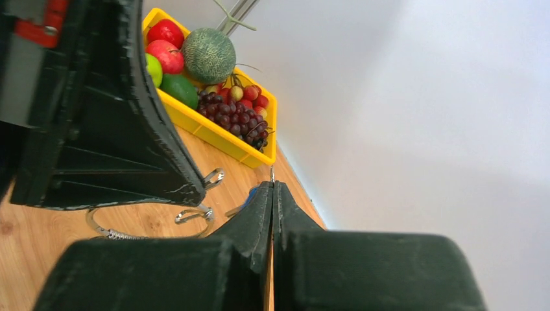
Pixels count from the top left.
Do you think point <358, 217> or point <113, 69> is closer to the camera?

Point <113, 69>

